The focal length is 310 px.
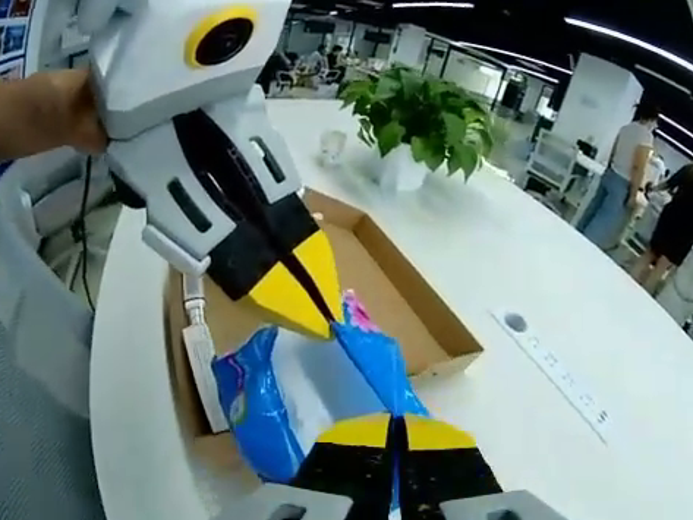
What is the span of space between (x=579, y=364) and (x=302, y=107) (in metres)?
1.51

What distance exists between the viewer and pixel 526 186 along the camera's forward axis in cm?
292.0

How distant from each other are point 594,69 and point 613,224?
374.2cm

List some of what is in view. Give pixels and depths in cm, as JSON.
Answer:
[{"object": "blue bag", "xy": [298, 390], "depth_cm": 13.4}, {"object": "counter", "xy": [602, 463], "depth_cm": 23.0}, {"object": "box", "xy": [405, 295], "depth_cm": 42.1}]

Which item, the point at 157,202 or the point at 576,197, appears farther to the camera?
the point at 576,197

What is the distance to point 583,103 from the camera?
139.00 inches

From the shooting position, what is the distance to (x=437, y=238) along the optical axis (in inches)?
23.33

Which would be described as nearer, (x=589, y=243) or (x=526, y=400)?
(x=526, y=400)

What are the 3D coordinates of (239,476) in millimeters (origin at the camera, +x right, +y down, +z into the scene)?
(-108, 197, 224)

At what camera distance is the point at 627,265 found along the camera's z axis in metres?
1.94

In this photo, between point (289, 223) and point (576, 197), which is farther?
point (576, 197)

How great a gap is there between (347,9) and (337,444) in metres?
7.23

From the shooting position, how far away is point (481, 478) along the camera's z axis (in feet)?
0.19

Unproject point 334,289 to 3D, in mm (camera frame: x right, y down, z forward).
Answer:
(-6, 14, 145)

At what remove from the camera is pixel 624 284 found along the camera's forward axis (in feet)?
1.93

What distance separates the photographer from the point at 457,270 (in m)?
0.52

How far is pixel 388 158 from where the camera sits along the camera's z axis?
69.7cm

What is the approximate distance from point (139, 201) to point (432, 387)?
0.34 meters
